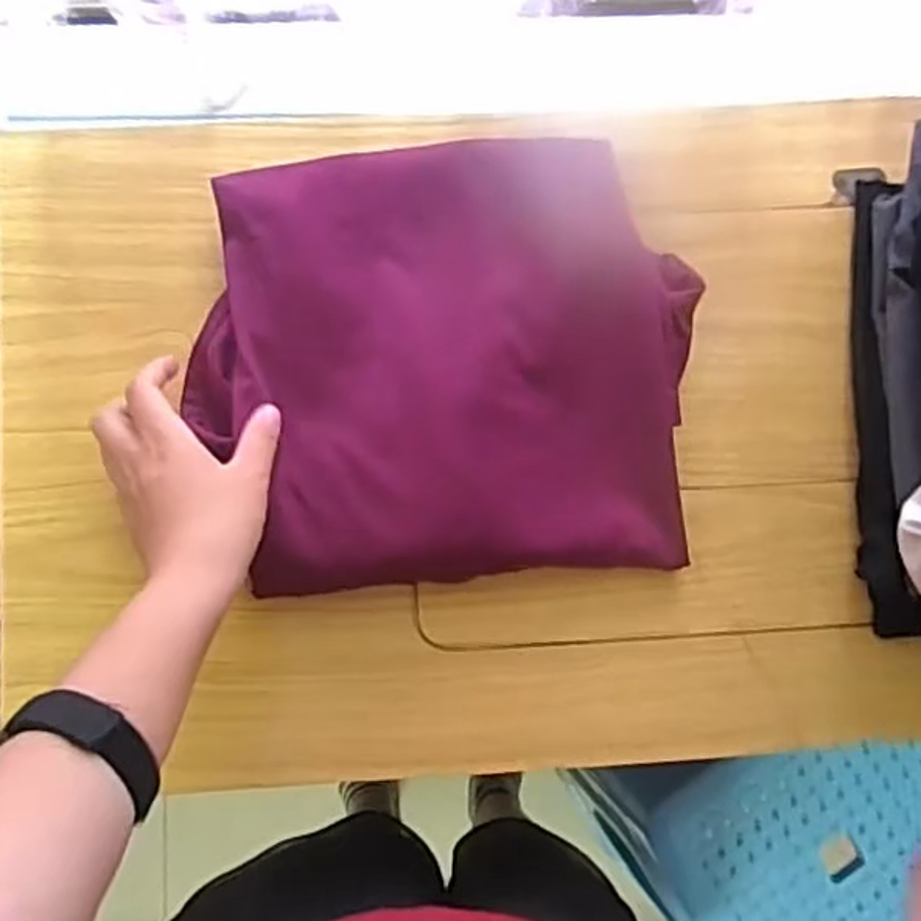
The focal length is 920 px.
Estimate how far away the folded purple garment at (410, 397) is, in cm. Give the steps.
Edges: (186, 367), (686, 367)
Actual size ~ 30.9 cm
Size in the image = 686 - 186 = 500 px
Distance from the camera = focal length * actual size / size in the image = 920 * 30.9 / 500 = 56.9 cm
